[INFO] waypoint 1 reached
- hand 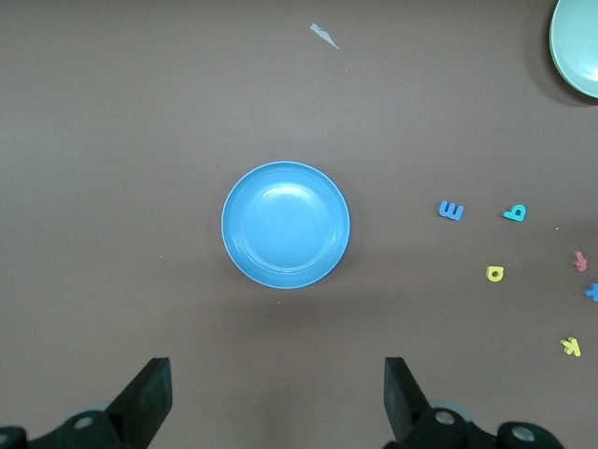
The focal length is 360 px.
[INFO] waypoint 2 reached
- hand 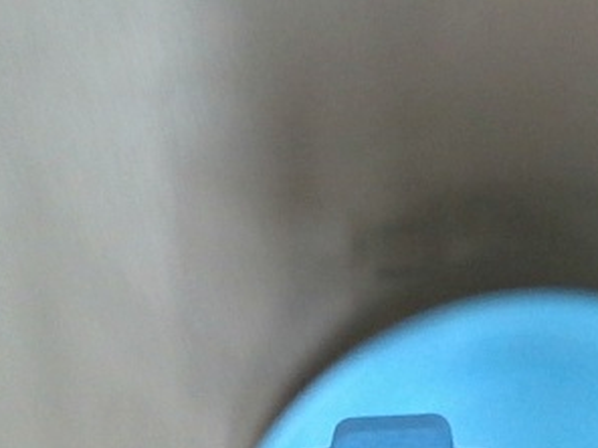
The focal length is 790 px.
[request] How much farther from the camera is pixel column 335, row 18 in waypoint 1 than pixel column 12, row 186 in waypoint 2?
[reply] 29.3 cm
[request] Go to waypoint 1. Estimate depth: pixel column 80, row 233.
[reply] about 58.7 cm
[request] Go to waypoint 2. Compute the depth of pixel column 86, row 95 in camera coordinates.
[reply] about 23.9 cm
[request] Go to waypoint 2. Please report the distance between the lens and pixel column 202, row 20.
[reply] about 23.5 cm
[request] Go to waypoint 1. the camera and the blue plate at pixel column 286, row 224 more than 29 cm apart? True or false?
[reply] true
